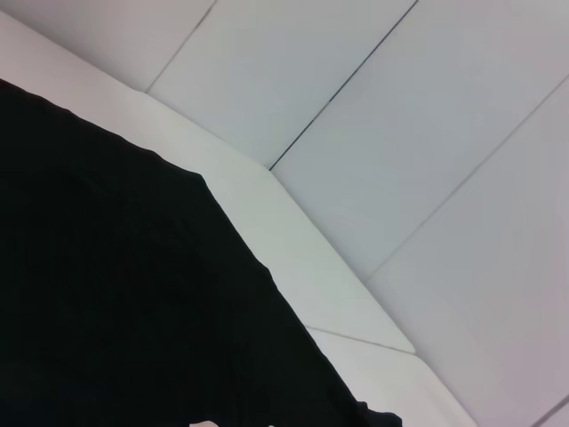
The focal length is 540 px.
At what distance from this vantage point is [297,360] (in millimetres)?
578

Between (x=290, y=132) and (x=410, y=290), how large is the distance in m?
0.47

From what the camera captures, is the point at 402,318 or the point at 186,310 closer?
the point at 186,310

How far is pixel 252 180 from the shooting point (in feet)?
3.57

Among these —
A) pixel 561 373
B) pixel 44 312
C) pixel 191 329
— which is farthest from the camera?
pixel 561 373

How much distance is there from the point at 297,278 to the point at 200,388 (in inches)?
15.70

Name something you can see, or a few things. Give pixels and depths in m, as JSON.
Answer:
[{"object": "shirt", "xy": [116, 303], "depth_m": 0.426}]

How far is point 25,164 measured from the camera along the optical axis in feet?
1.59

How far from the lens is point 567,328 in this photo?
0.87 metres

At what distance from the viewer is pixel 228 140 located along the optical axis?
1184mm

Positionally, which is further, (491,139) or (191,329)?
(491,139)

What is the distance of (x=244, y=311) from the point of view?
0.57 metres

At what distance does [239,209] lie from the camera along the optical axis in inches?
34.20

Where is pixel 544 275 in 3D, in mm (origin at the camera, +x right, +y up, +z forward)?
(445, -97, 915)

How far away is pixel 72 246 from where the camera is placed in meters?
0.44

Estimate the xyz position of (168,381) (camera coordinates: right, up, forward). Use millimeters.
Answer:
(-80, -120, 398)

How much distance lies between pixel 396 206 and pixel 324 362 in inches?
21.69

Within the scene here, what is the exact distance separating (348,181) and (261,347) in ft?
2.28
